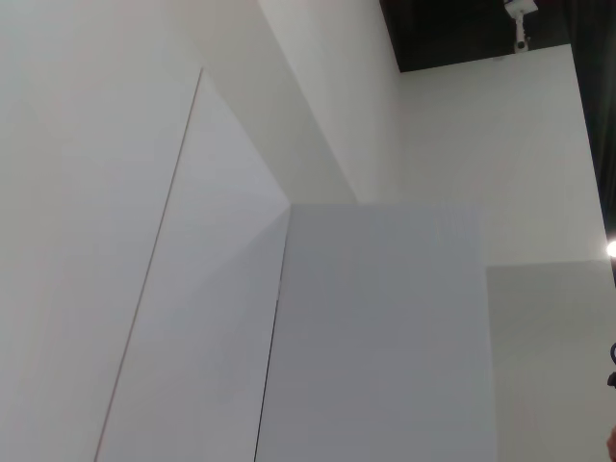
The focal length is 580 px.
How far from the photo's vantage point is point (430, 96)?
2.597 metres

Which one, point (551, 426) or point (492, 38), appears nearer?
point (551, 426)

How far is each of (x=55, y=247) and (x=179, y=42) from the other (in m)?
0.404

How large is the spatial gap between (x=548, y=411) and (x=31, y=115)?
1655 millimetres

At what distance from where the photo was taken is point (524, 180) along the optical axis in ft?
7.234

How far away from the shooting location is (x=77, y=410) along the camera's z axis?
60.5cm

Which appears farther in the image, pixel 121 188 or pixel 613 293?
pixel 613 293

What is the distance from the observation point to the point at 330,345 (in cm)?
104.4

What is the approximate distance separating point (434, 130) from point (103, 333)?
6.792ft

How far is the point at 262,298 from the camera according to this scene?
105.0 cm

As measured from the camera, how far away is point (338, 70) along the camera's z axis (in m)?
1.785

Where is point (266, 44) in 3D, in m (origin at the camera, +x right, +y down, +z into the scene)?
(-0.078, -0.417, 1.296)

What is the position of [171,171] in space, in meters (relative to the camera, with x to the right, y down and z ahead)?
(-0.180, -0.086, 0.814)

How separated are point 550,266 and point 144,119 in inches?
64.18

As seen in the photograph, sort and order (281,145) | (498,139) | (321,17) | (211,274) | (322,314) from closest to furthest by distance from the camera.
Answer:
(211,274) → (322,314) → (281,145) → (321,17) → (498,139)

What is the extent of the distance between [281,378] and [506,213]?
141.6 centimetres

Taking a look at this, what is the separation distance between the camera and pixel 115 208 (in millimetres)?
692

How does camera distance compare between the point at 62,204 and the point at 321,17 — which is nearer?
the point at 62,204

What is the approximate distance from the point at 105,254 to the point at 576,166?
6.376 ft

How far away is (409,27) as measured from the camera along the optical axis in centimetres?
273.1

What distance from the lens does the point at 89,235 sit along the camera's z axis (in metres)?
0.647

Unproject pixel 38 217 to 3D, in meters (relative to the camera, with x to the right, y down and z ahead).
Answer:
(-0.258, -0.017, 0.580)

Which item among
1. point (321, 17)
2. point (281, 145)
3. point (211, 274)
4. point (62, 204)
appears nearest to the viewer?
point (62, 204)
